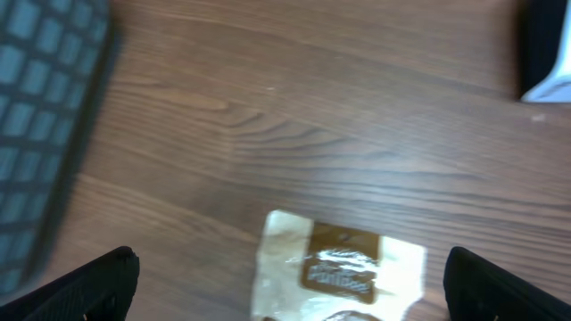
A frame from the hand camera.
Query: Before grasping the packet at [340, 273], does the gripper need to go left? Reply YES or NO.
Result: NO.
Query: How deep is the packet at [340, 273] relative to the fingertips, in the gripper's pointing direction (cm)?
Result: That'd be 13.5 cm.
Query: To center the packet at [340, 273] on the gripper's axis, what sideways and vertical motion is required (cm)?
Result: Move 5.3 cm right and 15.0 cm down.
